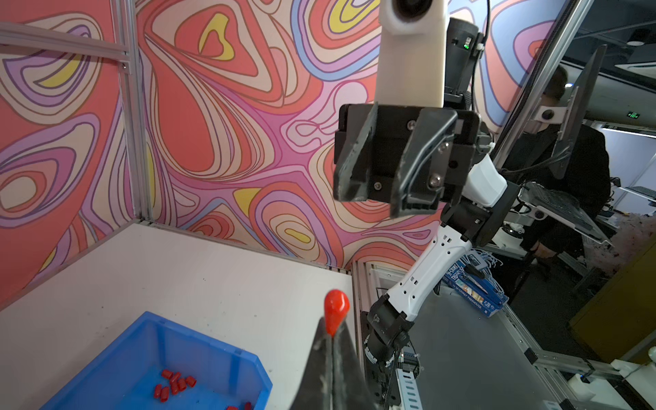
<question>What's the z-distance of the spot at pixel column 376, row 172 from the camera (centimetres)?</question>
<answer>19</answer>
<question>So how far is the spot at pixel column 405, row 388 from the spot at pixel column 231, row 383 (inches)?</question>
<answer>14</answer>
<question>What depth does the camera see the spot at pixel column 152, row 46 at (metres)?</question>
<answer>0.59</answer>
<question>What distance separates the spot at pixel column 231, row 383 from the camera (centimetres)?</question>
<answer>39</answer>
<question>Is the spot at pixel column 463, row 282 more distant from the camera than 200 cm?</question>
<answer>no</answer>
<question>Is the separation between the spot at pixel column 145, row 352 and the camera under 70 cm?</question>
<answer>yes</answer>
